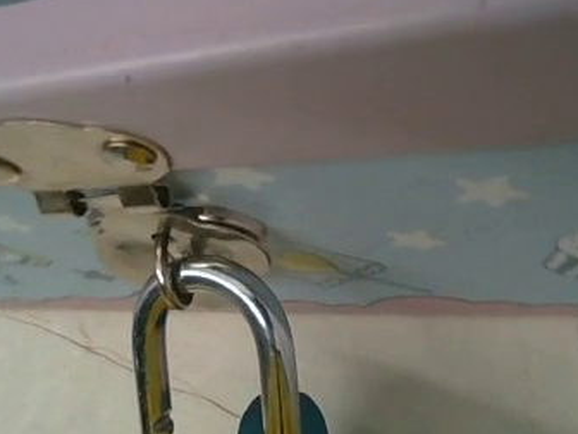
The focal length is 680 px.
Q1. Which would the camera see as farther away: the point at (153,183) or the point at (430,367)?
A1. the point at (430,367)

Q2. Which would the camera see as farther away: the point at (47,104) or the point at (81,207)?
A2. the point at (81,207)

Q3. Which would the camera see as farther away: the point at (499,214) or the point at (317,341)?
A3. the point at (317,341)

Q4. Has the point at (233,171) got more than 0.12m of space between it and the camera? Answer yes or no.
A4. no

